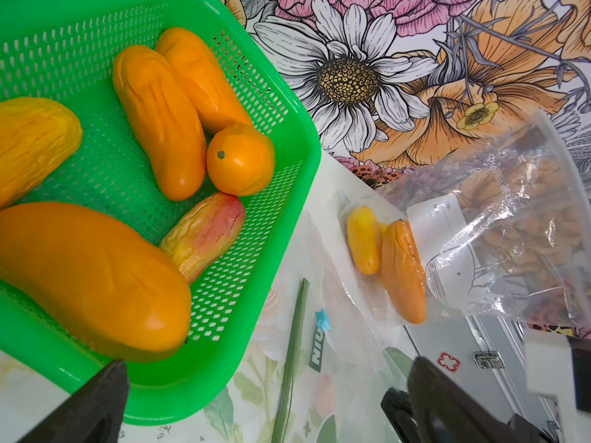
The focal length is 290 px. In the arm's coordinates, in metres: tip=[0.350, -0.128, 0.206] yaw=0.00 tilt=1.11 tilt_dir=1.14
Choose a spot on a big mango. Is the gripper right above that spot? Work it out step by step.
Big mango: pixel (79, 276)
Spot straight below the gripper: (142, 376)
Gap right in the image ≈ -0.047 m
Gap up in the image ≈ 0.055 m
Image right, in the arm's axes = (cos(yaw), sin(yaw)) = (cos(0.00), sin(0.00)) = (1.000, 0.000)
Image up, in the arm's axes = (-sin(yaw), cos(yaw)) = (0.000, 1.000)
Move = gap right × image right + gap up × image up = -0.047 × (1.000, 0.000) + 0.055 × (0.000, 1.000) = (-0.047, 0.055) m
New position = tip + move = (0.350, -0.128) + (-0.047, 0.055) = (0.303, -0.073) m
Distance to move = √((-0.047)² + 0.055²) = 0.072 m
Lined up (within 0.02 m)? 0.072 ≥ 0.02, so no
